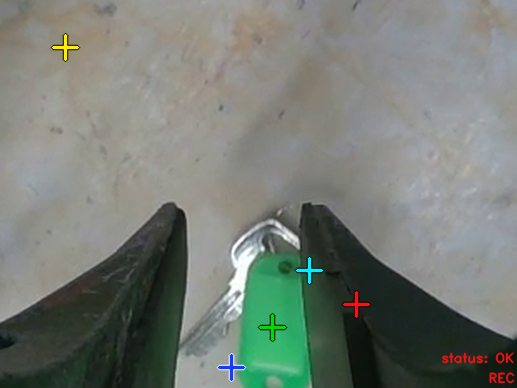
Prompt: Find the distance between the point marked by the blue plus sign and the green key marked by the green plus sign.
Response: 2.2 centimeters

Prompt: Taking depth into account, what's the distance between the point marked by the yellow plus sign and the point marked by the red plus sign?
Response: 12.5 centimeters

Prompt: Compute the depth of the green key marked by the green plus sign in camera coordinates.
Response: 19.2 centimeters

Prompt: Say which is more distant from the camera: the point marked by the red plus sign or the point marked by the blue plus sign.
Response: the point marked by the blue plus sign

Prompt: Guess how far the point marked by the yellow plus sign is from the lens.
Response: 17.9 centimeters

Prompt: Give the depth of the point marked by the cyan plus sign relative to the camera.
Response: 12.9 centimeters

